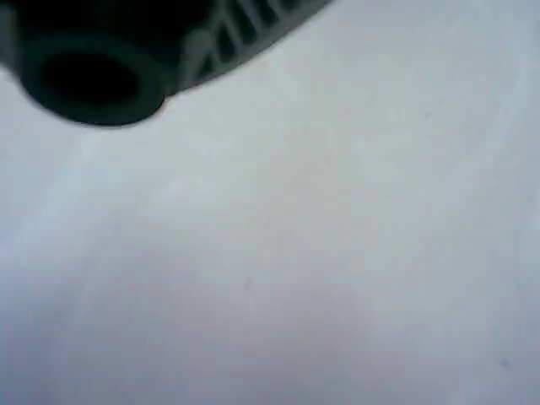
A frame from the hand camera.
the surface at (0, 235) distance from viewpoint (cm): 18.1
